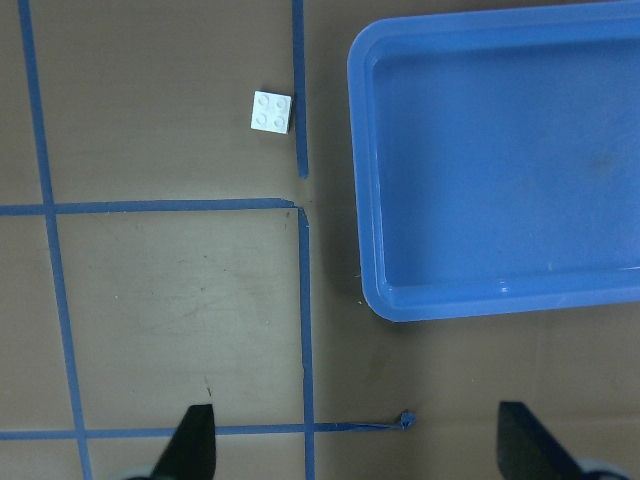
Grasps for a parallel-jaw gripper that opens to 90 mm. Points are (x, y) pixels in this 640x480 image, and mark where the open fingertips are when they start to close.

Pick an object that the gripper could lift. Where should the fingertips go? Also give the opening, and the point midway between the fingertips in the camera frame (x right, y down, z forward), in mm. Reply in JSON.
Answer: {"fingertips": [[242, 108], [302, 118]], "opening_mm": 54, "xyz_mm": [-45, -116, 418]}

